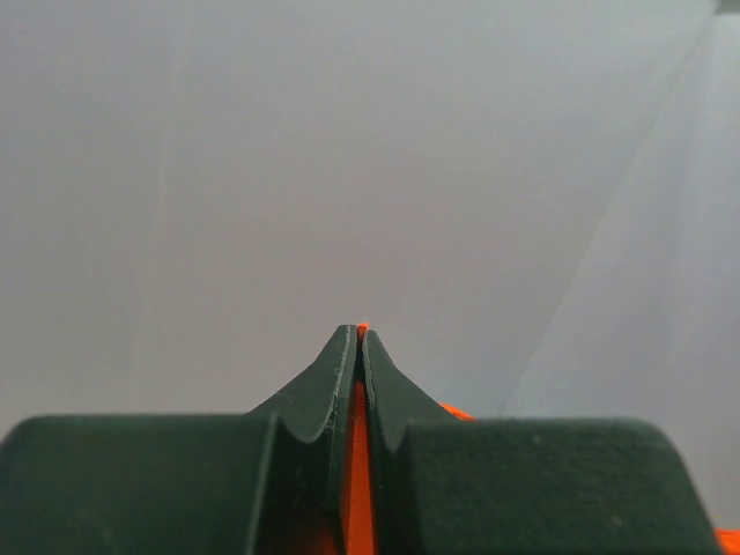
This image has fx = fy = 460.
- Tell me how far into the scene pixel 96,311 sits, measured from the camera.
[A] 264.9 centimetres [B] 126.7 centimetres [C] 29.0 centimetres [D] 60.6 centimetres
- D
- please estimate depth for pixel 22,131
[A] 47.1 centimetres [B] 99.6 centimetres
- A
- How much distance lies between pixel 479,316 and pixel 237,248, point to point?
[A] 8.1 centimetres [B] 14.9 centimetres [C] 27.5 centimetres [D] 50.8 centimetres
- D
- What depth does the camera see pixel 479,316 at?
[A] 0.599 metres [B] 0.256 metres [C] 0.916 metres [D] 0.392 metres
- C
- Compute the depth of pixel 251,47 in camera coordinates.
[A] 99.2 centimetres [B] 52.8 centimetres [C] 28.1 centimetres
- B
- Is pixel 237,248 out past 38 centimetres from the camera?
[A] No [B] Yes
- B
